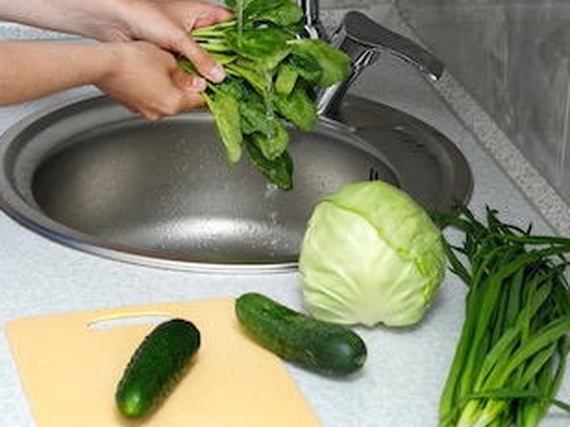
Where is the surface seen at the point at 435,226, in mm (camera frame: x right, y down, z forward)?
(152, 13, 1522)

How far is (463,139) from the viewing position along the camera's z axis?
6.45ft

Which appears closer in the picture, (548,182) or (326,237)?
(326,237)

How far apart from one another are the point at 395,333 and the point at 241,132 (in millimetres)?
293

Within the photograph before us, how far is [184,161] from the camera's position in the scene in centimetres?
210

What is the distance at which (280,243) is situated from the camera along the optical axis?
209cm

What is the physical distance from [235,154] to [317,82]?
0.59 ft

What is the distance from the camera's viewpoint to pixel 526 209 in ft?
5.79

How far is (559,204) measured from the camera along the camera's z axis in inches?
69.4

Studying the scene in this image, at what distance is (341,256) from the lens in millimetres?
1455

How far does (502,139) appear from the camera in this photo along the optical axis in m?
1.94

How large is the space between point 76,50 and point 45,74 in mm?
66

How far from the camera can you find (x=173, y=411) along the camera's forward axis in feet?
4.44

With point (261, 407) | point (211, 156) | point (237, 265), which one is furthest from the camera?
point (211, 156)

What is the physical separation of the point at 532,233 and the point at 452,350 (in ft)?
0.95

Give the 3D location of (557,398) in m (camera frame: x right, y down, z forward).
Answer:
(0.25, 0.17, 1.39)

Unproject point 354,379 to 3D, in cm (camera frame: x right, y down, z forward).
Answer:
(6, 16, 142)

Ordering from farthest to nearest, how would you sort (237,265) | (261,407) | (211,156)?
(211,156)
(237,265)
(261,407)

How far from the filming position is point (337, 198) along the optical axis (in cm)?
149

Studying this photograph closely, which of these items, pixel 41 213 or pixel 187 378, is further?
pixel 41 213

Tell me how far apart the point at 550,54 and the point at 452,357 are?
0.48 m

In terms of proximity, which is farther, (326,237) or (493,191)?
(493,191)

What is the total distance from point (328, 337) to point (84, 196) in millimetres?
708
